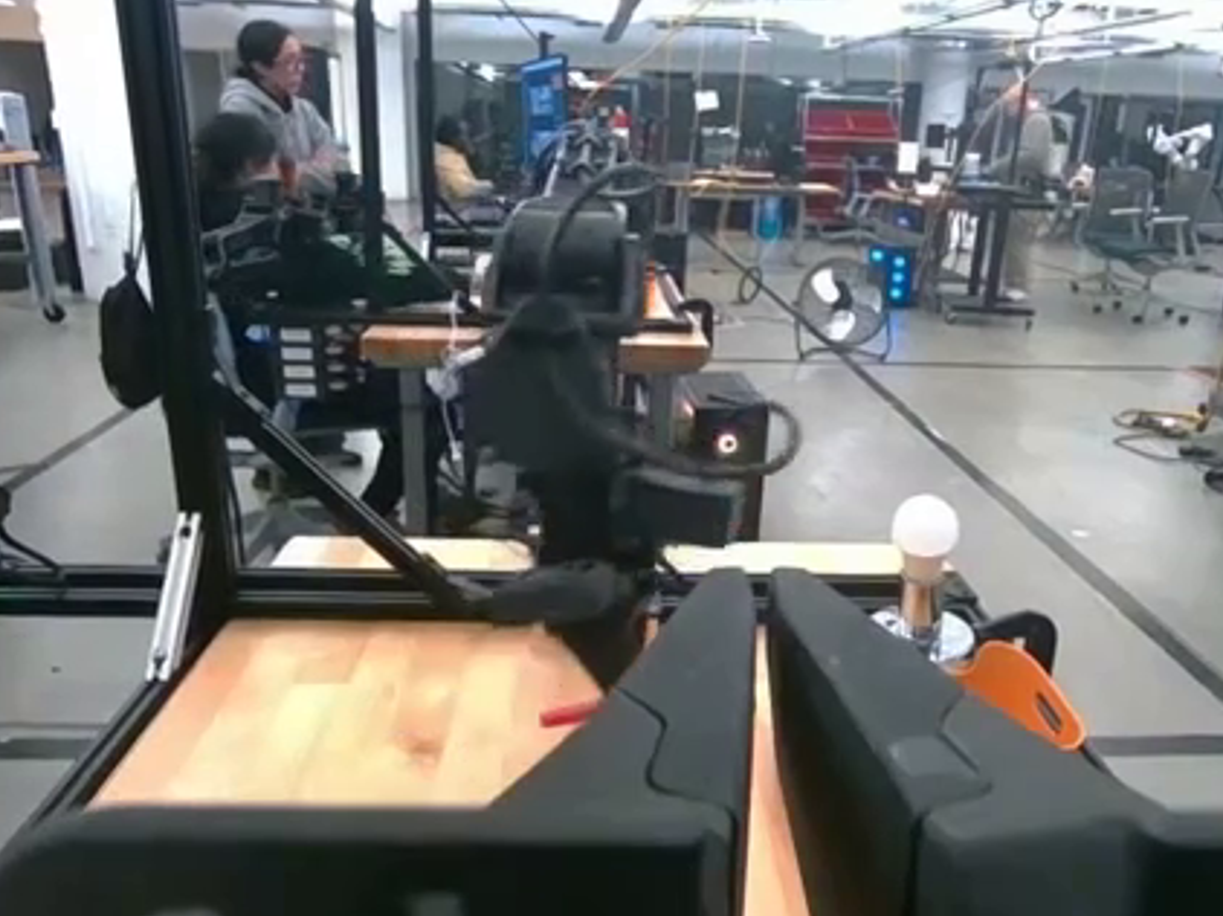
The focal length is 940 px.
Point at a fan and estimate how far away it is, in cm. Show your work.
Pixel: (839, 294)
Endpoints: (841, 259), (841, 352)
Apparent size = 352 - 259 = 93 px
True size ≈ 54.1 cm
Depth = focal length × true size / apparent size = 940 × 54.1 / 93 = 546.8 cm
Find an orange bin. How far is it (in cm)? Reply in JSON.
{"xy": [1007, 679], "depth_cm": 72.9}
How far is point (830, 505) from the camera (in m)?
3.553
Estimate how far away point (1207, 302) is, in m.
5.543
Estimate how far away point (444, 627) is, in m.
0.898
